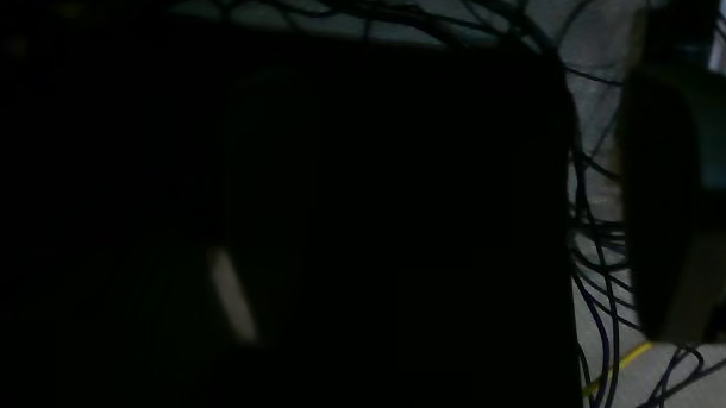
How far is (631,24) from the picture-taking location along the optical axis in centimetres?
59.2

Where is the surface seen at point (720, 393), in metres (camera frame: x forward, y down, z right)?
(0.865, 0.271, 0.506)

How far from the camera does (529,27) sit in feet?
2.039

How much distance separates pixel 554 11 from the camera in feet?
1.996

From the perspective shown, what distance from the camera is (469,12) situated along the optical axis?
2.077 ft

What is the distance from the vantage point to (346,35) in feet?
2.213

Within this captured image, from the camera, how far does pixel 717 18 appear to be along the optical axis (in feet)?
1.715

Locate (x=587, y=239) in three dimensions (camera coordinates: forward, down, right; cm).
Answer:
(69.7, 4.0, 25.1)

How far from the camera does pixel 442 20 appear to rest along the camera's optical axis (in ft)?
2.115

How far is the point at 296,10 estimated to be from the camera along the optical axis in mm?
679

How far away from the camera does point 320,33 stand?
2.225 feet
